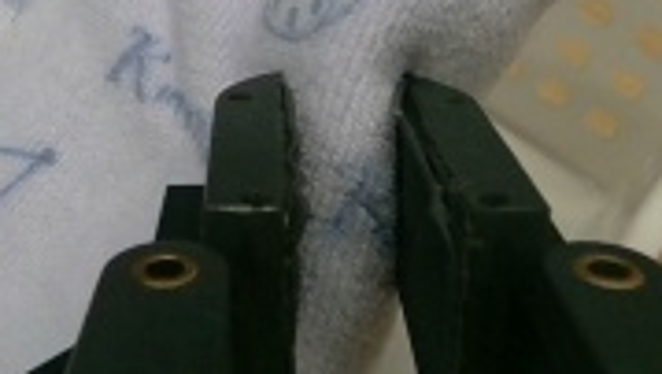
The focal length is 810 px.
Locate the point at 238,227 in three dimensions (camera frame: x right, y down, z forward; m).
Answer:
(-0.009, 0.004, 0.075)

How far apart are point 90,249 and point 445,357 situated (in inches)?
1.78

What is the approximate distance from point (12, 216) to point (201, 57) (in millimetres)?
33

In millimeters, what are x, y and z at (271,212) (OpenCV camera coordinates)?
(-6, 2, 75)

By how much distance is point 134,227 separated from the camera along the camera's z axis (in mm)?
99

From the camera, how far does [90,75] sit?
11.5cm

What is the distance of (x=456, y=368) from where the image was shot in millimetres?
80

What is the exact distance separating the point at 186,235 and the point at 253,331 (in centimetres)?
1.2

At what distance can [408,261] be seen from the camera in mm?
91

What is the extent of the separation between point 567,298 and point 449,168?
0.061ft

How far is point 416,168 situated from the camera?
8.7 cm

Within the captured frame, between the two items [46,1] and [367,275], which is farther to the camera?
[46,1]

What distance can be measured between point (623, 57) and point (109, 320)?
0.169 m

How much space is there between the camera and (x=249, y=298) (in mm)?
77

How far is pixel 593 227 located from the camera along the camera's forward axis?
223mm

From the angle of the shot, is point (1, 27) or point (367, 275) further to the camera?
point (1, 27)

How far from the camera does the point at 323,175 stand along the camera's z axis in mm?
95

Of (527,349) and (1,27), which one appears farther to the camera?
(1,27)

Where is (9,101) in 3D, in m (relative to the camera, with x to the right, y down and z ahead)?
(-0.048, -0.013, 0.116)

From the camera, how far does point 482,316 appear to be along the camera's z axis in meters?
0.078

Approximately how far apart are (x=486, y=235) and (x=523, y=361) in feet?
0.044
